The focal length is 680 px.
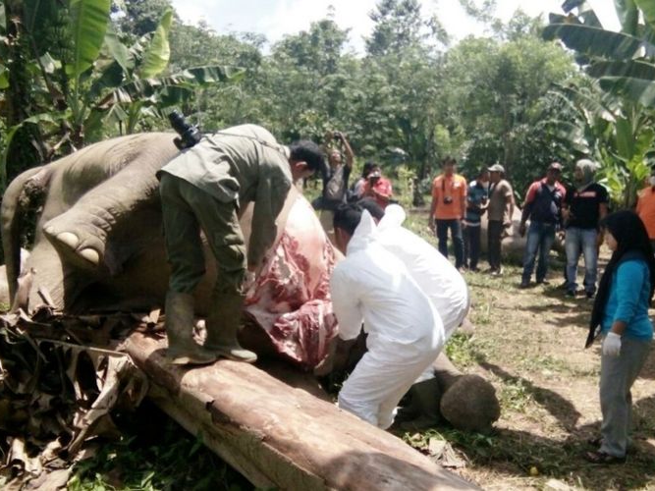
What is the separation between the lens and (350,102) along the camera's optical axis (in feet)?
76.2

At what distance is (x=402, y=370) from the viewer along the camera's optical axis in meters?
3.76

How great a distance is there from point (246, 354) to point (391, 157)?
66.1ft

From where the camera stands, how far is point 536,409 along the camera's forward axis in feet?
15.8

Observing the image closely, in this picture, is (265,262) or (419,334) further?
(265,262)

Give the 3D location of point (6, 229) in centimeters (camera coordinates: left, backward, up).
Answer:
(244, -522, 12)

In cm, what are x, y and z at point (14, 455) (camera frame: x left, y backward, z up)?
(162, -355, -108)

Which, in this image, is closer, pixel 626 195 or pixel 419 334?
pixel 419 334

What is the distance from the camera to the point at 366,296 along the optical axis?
383 centimetres

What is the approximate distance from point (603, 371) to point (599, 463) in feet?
1.75

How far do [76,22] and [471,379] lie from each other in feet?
18.7

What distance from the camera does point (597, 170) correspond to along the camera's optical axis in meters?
11.9

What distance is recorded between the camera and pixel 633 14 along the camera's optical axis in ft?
25.9

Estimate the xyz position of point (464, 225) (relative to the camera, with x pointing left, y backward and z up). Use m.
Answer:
(-2.09, -10.34, 0.31)

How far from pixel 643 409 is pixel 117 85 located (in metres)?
7.35

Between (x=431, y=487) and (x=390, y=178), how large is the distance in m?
23.0

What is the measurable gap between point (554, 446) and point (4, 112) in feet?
26.8

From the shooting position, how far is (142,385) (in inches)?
147

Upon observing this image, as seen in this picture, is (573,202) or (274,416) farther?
(573,202)

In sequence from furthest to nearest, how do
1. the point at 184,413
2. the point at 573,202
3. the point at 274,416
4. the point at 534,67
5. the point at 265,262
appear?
the point at 534,67 → the point at 573,202 → the point at 265,262 → the point at 184,413 → the point at 274,416

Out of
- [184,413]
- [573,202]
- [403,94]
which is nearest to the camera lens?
[184,413]

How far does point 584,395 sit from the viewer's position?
5166 mm

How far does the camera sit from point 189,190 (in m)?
3.55
